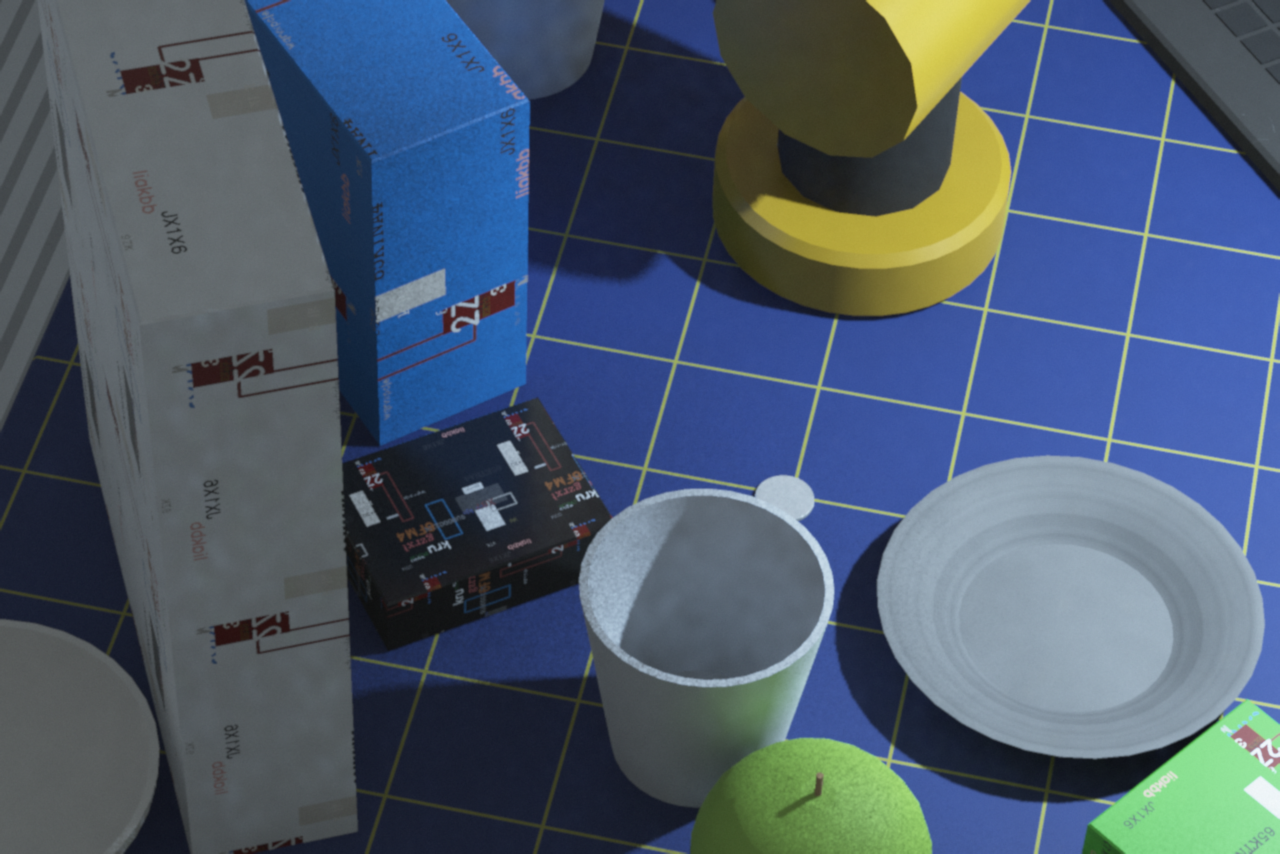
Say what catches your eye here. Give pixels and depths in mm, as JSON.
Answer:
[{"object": "plate", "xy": [1070, 606], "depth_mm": 1394}, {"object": "cup", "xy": [702, 621], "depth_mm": 1353}]

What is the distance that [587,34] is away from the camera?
155.8cm

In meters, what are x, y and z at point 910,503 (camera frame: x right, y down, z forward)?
(0.103, 0.029, 1.430)

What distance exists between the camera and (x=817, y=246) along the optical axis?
57.90 inches

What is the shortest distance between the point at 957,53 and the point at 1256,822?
312mm

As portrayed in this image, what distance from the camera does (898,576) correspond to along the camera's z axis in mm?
1385

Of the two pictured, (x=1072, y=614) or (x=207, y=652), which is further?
(x=1072, y=614)

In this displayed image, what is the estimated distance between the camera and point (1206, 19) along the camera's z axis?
1.599m

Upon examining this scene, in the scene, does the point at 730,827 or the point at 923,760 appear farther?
the point at 923,760

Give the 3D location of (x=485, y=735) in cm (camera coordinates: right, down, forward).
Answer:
(-5.6, 11.1, 135.1)

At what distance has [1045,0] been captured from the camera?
1622 millimetres

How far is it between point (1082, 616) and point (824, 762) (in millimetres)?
175

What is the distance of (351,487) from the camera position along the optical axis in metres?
1.390

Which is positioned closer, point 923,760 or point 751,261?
point 923,760

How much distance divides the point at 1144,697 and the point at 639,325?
0.260 meters

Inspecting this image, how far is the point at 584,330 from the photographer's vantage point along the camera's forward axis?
1.485m

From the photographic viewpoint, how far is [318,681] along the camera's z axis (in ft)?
4.105

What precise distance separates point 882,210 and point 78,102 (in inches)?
16.14
